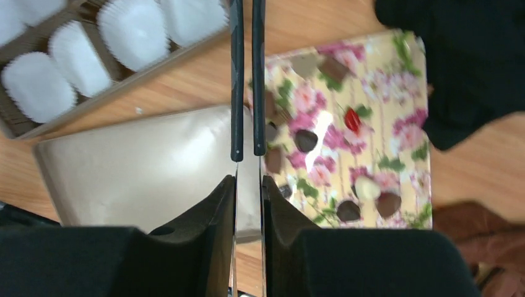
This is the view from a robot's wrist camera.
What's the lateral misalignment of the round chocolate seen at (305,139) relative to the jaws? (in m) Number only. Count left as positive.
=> -0.064
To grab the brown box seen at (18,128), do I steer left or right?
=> left
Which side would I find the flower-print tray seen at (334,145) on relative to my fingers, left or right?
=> right
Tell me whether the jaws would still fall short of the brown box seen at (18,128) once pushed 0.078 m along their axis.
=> yes
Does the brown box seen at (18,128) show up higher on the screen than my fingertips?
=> yes
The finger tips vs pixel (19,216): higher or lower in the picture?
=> higher
